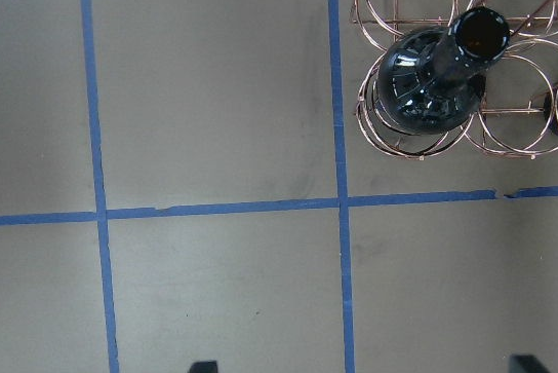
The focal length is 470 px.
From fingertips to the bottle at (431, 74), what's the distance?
177 mm.
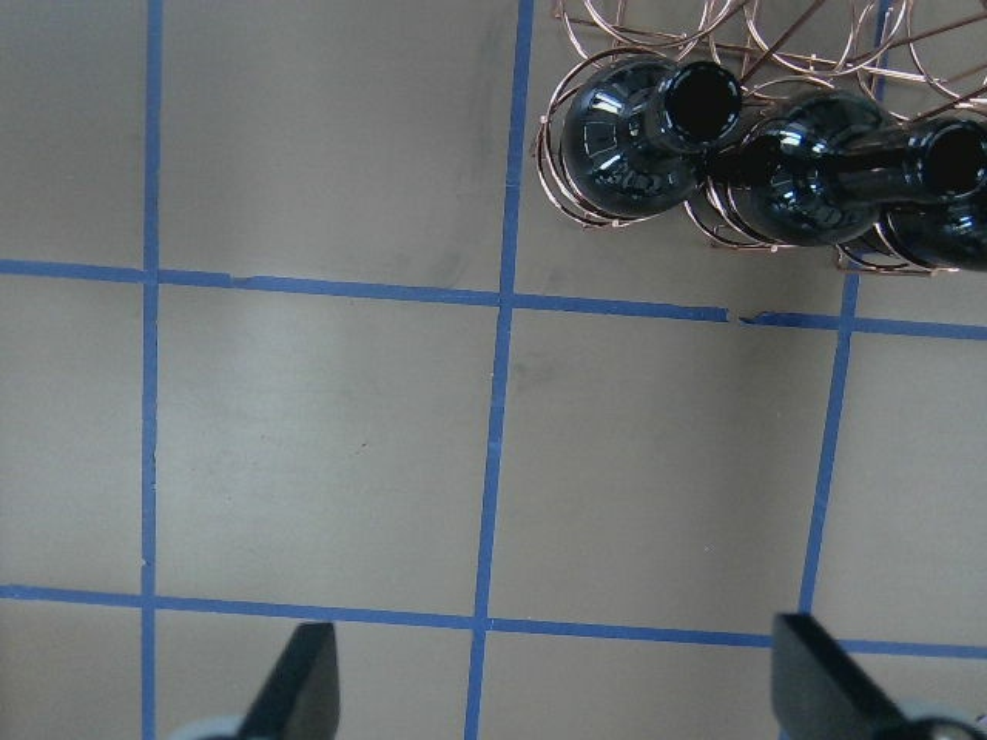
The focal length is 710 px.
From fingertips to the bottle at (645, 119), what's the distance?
213 mm.
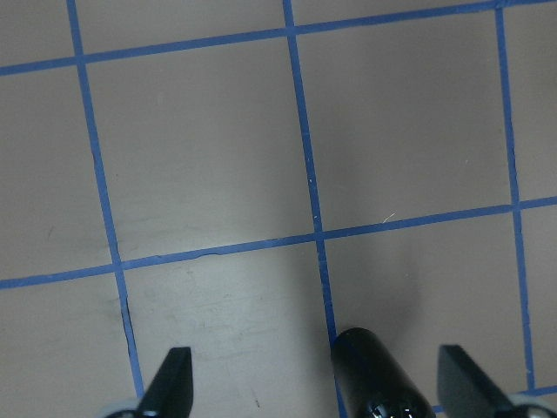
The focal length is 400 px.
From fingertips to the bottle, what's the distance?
231 mm.
